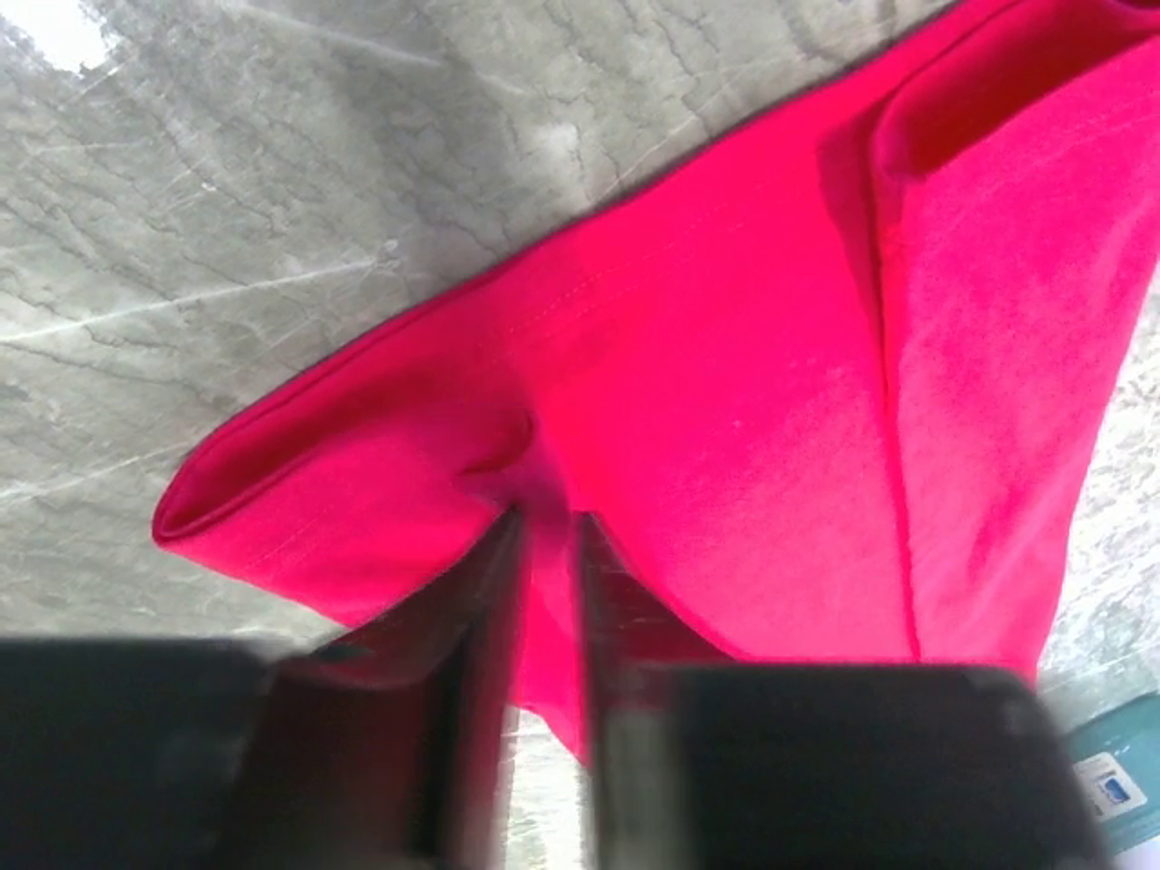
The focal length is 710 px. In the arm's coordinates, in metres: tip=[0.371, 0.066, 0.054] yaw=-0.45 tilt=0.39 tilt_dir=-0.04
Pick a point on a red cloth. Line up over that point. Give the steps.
Red cloth: pixel (816, 367)
Spot straight below the gripper: (500, 412)
Gap right in the picture ≈ 0.092 m
Gap up in the picture ≈ -0.007 m, after correcting for the viewing angle (in raw pixels, the point is above the landing spot)
Picture right, in the arm's axes = (cos(yaw), sin(yaw)) = (cos(-0.45), sin(-0.45)) = (0.900, -0.435)
Picture up, in the arm's axes = (-sin(yaw), cos(yaw)) = (0.435, 0.900)
Move = gap right × picture right + gap up × picture up = 0.092 × (0.900, -0.435) + (-0.007) × (0.435, 0.900) = (0.080, -0.046) m
New position = tip + move = (0.371, 0.066) + (0.080, -0.046) = (0.451, 0.020) m
Distance to move = √(0.080² + (-0.046)²) = 0.092 m
Already lined up (within 0.02 m)? 0.092 ≥ 0.02, so no
